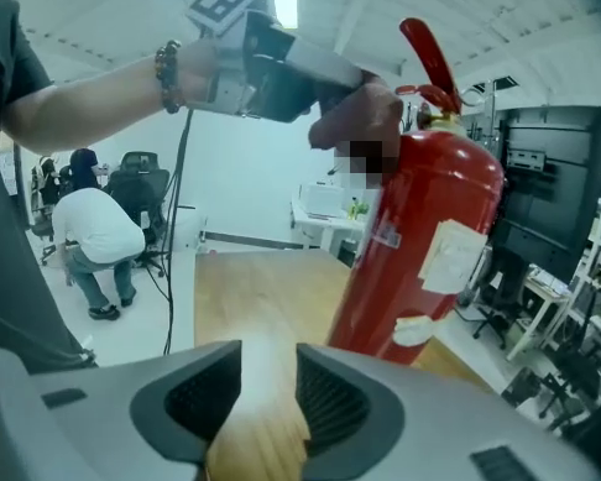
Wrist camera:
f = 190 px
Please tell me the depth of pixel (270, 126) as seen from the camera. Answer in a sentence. From the viewpoint of this photo, pixel (270, 126) is 210cm away.
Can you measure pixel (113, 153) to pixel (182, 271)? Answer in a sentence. Pixel (182, 271) lies at a distance from pixel (113, 153) of about 212cm.
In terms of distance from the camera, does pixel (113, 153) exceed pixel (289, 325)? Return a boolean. True
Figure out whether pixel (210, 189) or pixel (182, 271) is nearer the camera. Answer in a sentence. Between pixel (182, 271) and pixel (210, 189), the one closer to the camera is pixel (182, 271).
